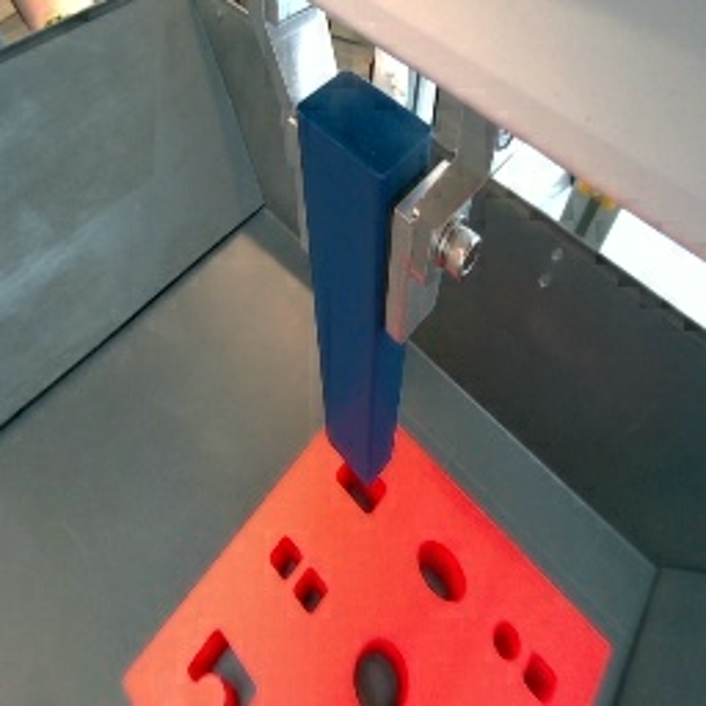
Using depth, how far is the point at [362, 293] from the point at [577, 586]?
Answer:
roughly 32.6 cm
If I'm looking through this camera, how far away is the point at [577, 586]?
Answer:
The camera is 35.3 cm from the point at [577, 586].
How much distance lies between the point at [67, 37] and the point at [602, 547], point to point?
Answer:
My estimate is 61.3 cm.
Compute the norm of the vector from the point at [588, 475] to the point at [89, 133].
Answer:
Estimated: 53.6 cm.
Tell me whether the point at [588, 475] is closer to the camera than the point at [100, 252]. (Y/N)
Answer:
Y
What distance separates the point at [89, 133] from the camera?
Answer:
Roughly 43.1 cm from the viewpoint.
What's farther from the viewpoint: the point at [362, 293] or the point at [602, 547]?
Answer:
The more distant is the point at [602, 547].
What is the distance between the camera and the point at [67, 37]?
Answer:
Its depth is about 41.9 cm.
